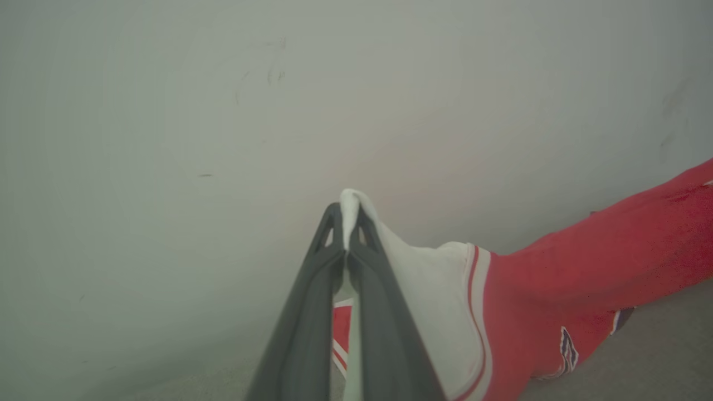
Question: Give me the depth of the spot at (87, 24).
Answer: The depth is 24.7 cm.

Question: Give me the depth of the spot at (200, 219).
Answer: The depth is 34.3 cm.

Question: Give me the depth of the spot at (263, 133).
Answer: The depth is 32.0 cm.

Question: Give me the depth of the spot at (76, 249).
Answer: The depth is 32.6 cm.

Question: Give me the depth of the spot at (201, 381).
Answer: The depth is 27.3 cm.

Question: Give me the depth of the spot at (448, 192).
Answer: The depth is 40.2 cm.

